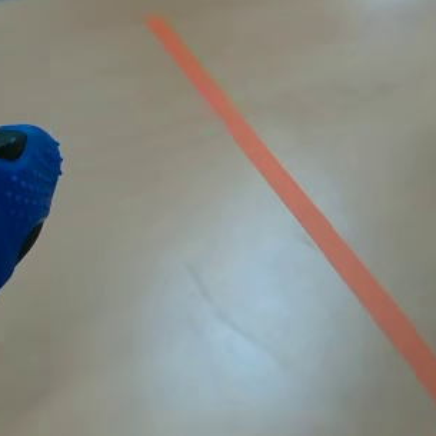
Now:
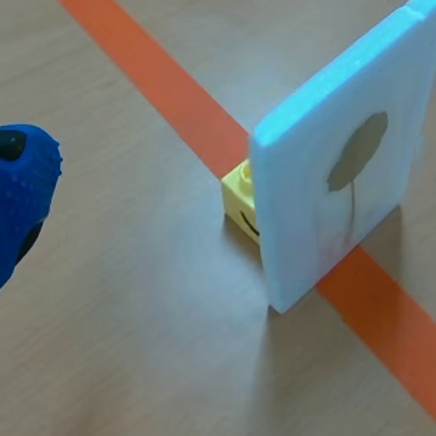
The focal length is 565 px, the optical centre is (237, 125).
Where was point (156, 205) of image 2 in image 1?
[260, 213]
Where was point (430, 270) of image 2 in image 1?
[376, 260]
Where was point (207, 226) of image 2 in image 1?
[283, 226]
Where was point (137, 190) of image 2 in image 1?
[252, 206]
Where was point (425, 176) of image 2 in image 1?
[381, 224]
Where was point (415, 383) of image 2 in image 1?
[362, 297]
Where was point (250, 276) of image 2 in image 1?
[299, 248]
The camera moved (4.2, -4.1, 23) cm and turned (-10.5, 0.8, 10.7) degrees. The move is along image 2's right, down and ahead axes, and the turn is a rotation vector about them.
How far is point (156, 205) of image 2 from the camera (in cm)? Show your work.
In image 1: (260, 213)
Lens distortion: small
Corrected for the turn = (260, 213) rotated by (10.5, -0.8, -10.7) degrees = (258, 104)
Disparity in x = 258 − 156 = 102 px
Pixels from centre = 258 − 237 = 21 px
Depth = (focal length × move right − pixels from centre × move ahead) ÷ disparity = (565 × 4.2 − 21 × 23) ÷ 102 = (2373 − 483) ÷ 102 = 1890 ÷ 102 = 18.5 cm
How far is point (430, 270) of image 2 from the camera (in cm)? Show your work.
In image 1: (376, 260)
Lens distortion: small
Corrected for the turn = (376, 260) rotated by (10.5, -0.8, -10.7) degrees = (377, 128)
Disparity in y = 128 − 270 = -142 px
Pixels from centre = 128 − 125 = 3 px
Depth = (focal length × move down − pixels from centre × move ahead) ÷ disparity = (565 × (-4.1) − 3 × 23) ÷ (-142) = (-2316.5 − 69) ÷ (-142) = -2385.5 ÷ (-142) = 16.8 cm
